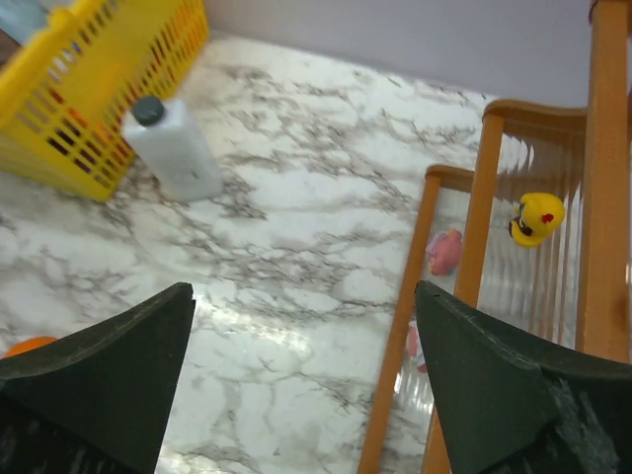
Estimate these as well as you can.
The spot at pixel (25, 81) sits 395 millimetres from the camera.
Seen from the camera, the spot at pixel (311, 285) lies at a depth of 521 millimetres.
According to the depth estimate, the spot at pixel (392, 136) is 608 millimetres from the camera.
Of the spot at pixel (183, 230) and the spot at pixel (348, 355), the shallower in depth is the spot at pixel (348, 355).
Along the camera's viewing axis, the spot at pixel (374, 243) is 538 millimetres out.
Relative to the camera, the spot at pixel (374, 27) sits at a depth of 605 millimetres.
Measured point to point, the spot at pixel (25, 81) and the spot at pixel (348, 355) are 466 millimetres apart.
